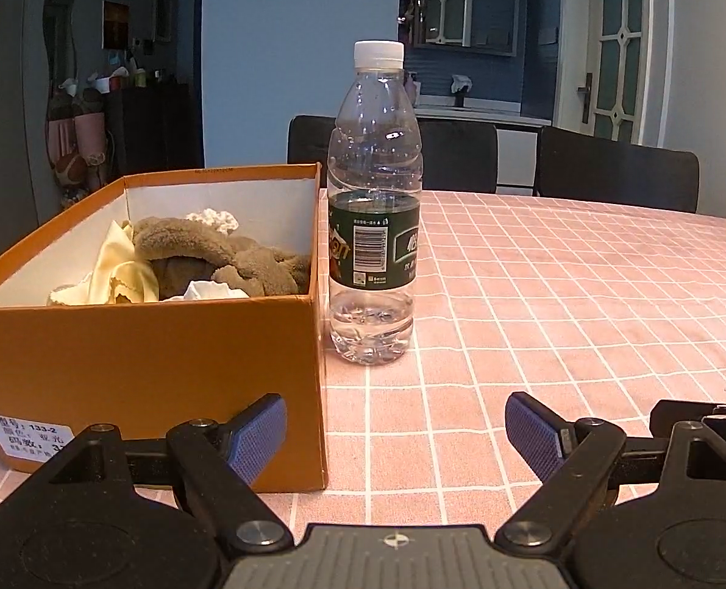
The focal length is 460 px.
**If you measured from the camera, how much farther would the spot at pixel (192, 17) be than the spot at pixel (142, 22)?**
About 53 centimetres.

**Report the point-to-point distance between the spot at pixel (668, 140) and the spot at pixel (700, 241).**
About 74 centimetres.

**whats closer to the camera the spot at pixel (668, 140) or the spot at pixel (700, 241)**
The spot at pixel (700, 241).

**How far does the spot at pixel (192, 17) sit from the spot at pixel (168, 290)?**
About 442 centimetres.

**the spot at pixel (592, 75) further than 300 centimetres from cam**
No.

**Tell me the distance from the camera to the spot at pixel (168, 290).**
About 26 centimetres.

**Tell me how far into the scene the spot at pixel (544, 33) sits, measured from the camera.**
About 196 centimetres.

